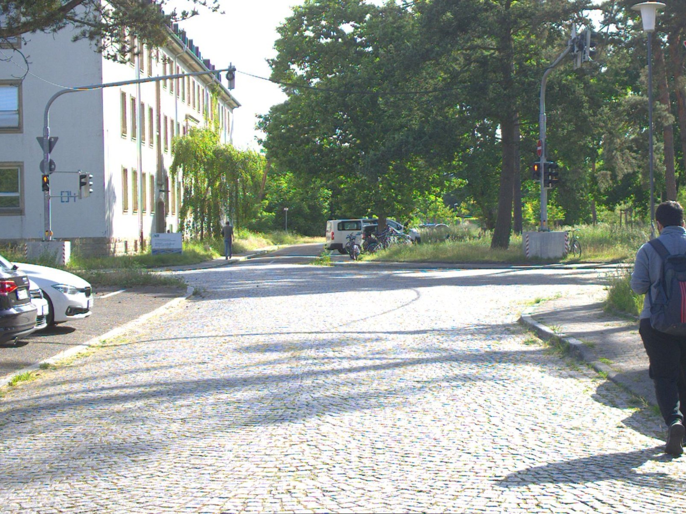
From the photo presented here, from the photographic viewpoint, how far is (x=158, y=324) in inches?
958

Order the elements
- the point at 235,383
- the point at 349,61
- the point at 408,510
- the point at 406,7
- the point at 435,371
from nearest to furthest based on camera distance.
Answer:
the point at 408,510, the point at 235,383, the point at 435,371, the point at 406,7, the point at 349,61

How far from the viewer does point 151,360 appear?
16.9 meters

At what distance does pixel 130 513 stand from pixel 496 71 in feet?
164

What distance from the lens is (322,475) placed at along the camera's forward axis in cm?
879

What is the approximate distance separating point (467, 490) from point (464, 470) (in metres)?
0.51

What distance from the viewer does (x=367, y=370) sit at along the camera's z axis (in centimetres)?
1512

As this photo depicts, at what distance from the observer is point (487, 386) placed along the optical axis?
532 inches

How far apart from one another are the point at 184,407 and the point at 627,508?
5.32 metres

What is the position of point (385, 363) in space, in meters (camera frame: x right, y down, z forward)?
(0.46, 1.13, 15.83)

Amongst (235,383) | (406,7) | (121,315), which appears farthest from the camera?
(406,7)

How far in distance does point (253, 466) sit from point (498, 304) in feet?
59.6

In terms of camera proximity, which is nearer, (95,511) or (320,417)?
(95,511)

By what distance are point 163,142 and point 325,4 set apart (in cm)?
1125

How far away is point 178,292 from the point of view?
32113 millimetres

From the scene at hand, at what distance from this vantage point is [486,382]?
13816 millimetres

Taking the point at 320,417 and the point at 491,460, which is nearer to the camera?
the point at 491,460

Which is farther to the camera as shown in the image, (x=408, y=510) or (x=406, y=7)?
(x=406, y=7)

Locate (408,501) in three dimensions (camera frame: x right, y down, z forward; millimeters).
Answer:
(352, 1310, 7916)

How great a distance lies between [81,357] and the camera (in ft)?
59.6

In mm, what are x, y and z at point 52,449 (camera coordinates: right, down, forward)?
(-2007, 1324, 10171)

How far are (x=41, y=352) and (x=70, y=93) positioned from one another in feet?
118

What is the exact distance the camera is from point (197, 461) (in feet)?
30.7
